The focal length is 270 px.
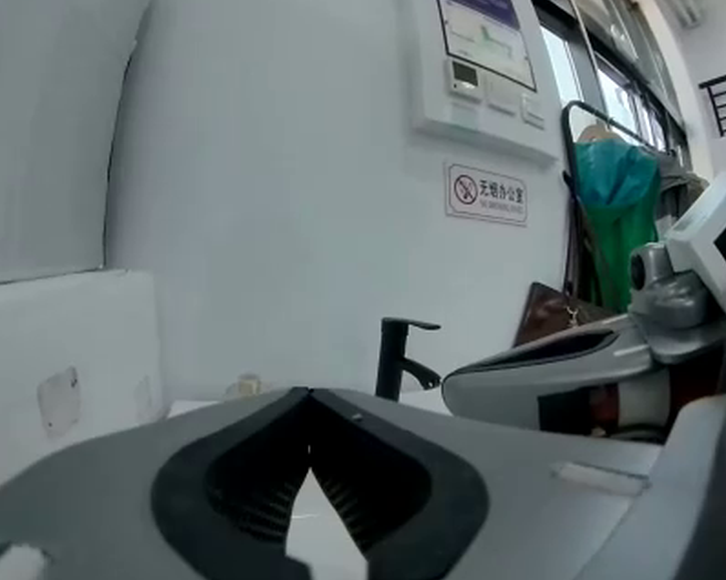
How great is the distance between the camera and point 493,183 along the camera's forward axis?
23.53 inches

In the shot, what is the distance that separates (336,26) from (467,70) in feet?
0.972

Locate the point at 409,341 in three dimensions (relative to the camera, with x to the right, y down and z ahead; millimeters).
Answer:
(93, 103, 557)

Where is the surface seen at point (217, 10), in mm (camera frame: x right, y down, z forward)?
(-255, -550, 327)

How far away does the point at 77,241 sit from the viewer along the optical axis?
8.65 inches

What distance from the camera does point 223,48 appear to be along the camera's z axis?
348 mm

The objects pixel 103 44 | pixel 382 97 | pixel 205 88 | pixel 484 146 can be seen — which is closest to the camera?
pixel 103 44

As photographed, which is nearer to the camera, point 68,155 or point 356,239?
point 68,155

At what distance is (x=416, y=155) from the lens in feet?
1.709

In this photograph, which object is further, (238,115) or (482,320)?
(482,320)

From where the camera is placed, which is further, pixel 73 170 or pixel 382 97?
pixel 382 97

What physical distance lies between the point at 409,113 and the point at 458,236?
10.71 inches

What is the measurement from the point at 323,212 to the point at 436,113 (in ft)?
0.991

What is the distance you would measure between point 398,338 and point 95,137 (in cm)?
52.4

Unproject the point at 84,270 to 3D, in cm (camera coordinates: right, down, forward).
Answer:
(-35.1, -1.6, 24.2)

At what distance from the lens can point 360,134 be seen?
1.542 feet

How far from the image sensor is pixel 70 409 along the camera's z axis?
6.05 inches

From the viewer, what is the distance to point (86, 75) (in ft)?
0.543

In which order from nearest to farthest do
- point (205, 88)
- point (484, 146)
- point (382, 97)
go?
point (205, 88), point (382, 97), point (484, 146)

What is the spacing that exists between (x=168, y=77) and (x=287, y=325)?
1.642 feet

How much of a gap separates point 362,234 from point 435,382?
0.273 metres

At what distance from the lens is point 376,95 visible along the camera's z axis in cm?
47.4

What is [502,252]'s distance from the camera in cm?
62.1
